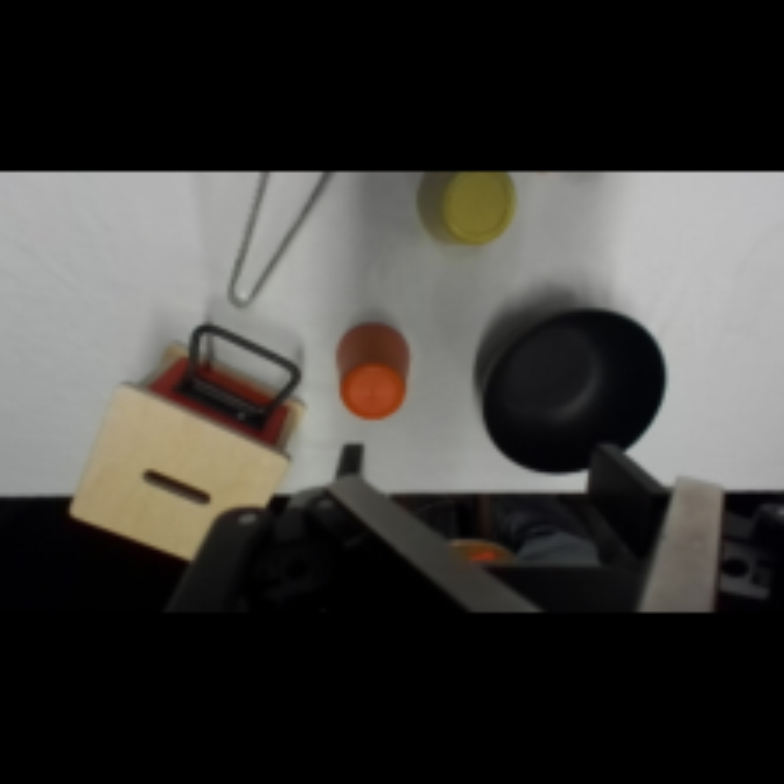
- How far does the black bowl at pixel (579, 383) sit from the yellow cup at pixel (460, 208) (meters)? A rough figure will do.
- 0.25 m
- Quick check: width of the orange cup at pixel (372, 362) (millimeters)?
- 60 mm
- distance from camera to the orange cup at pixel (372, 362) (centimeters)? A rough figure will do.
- 37 cm
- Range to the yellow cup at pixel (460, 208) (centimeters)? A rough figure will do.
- 31 cm
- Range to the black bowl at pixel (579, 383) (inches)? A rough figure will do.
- 19 in
